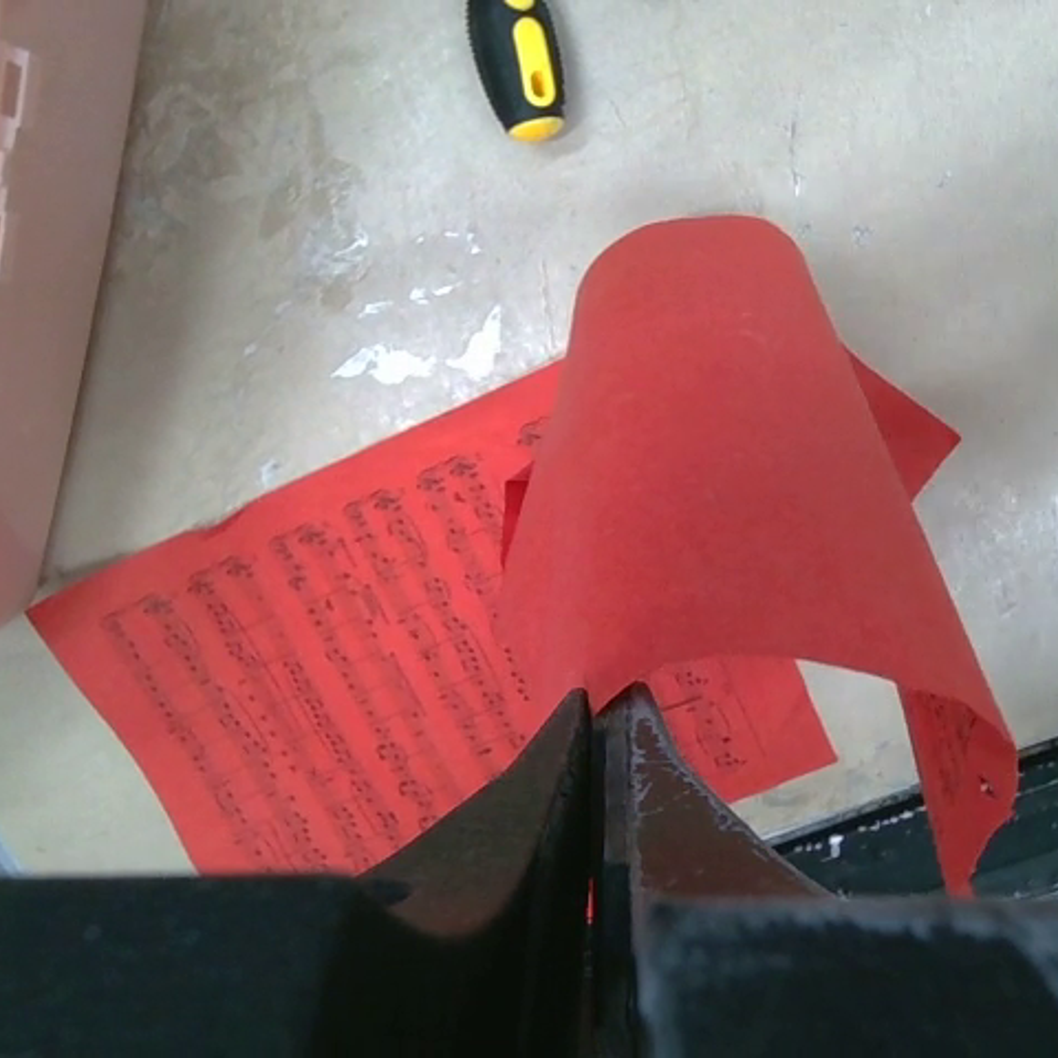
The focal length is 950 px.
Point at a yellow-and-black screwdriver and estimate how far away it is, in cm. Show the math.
Position in the image: (512, 65)
Endpoints: (481, 74), (560, 63)
Size in pixels = sqrt((560 - 481)**2 + (74 - 63)**2) = 80 px
True size ~ 2.8 cm
Distance from the camera = focal length * true size / size in pixels = 950 * 2.8 / 80 = 33.2 cm
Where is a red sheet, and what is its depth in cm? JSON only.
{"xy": [713, 541], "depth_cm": 15.7}
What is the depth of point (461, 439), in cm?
39.4
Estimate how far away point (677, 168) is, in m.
0.361
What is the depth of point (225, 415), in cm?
39.7
